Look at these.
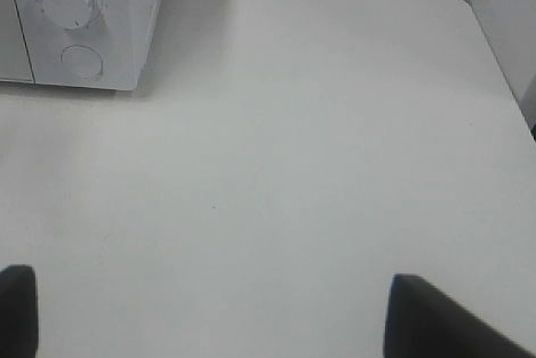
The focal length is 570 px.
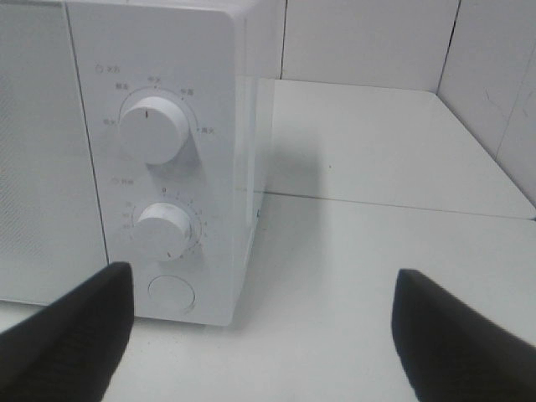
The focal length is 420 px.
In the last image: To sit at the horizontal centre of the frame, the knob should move right.
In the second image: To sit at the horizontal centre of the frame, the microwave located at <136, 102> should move right.
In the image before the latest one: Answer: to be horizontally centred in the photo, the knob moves right.
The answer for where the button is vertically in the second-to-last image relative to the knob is down.
